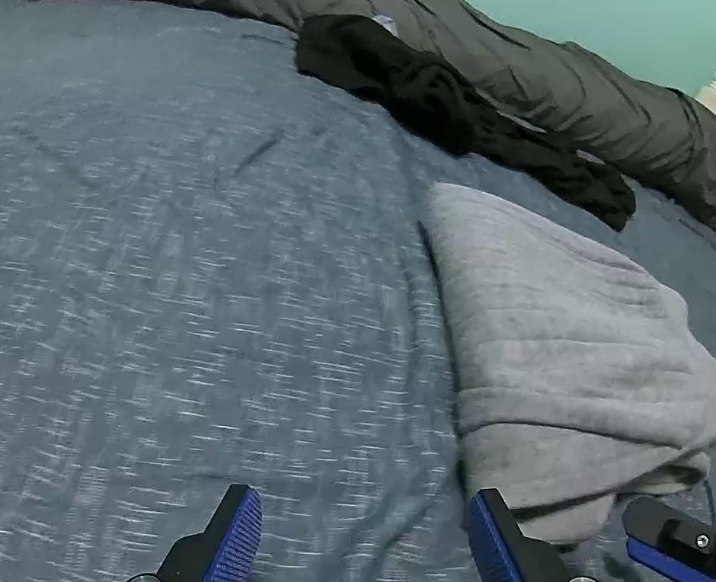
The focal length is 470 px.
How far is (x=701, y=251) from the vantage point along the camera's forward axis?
0.82 meters

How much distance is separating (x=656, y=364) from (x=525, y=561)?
225mm

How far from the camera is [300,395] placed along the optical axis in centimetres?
22.9

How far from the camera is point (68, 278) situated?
21.8cm

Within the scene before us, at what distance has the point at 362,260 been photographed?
1.052 ft

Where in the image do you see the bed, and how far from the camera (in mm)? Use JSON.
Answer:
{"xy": [72, 308], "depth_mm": 207}

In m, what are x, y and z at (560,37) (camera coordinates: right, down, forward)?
(0.526, -0.701, 1.045)

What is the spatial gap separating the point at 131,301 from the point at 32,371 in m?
0.07

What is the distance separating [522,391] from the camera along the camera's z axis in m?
0.22

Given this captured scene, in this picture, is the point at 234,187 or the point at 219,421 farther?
the point at 234,187

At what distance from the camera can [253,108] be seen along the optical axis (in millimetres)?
452

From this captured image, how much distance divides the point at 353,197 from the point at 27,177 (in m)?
0.25

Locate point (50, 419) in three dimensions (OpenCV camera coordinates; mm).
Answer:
(-133, 49, 166)

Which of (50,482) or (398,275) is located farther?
(398,275)

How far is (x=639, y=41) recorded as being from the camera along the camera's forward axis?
3.360 ft

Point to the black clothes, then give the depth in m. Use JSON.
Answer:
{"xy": [453, 103], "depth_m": 0.541}

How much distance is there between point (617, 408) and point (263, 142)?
34.4 centimetres

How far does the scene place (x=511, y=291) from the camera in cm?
26.9

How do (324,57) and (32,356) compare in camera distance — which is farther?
(324,57)
